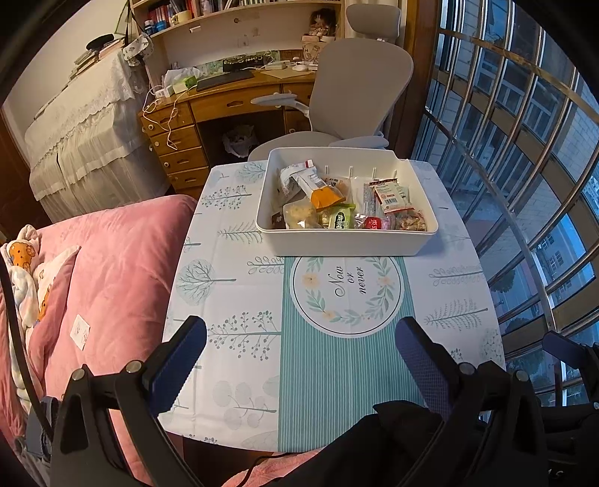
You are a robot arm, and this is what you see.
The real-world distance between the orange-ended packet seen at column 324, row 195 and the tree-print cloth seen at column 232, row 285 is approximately 22.4 cm.
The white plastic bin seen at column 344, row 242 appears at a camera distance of 37.0 cm.
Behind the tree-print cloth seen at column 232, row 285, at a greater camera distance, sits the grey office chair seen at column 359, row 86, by 27.6 cm.
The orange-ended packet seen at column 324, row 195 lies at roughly 37.5 cm from the camera.
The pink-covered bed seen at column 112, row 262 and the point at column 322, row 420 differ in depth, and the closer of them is the point at column 322, row 420.
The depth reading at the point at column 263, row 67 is 103.1 cm.
